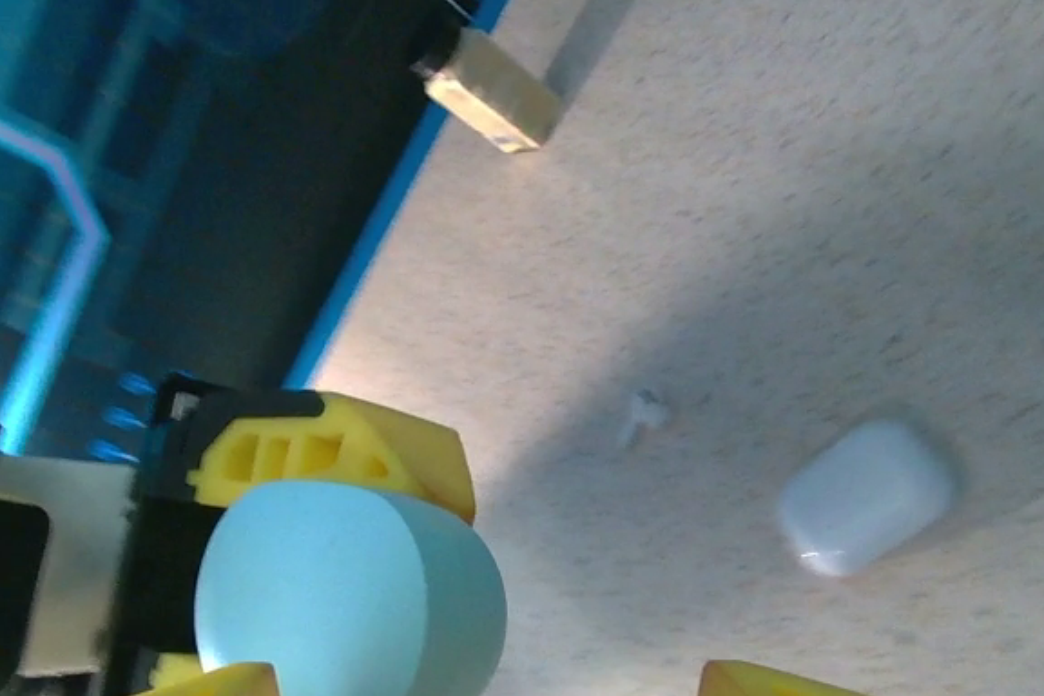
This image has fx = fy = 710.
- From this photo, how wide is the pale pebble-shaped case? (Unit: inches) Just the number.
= 1.7
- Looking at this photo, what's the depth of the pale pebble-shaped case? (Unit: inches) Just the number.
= 10.2
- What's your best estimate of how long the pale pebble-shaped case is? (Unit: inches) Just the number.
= 2.4
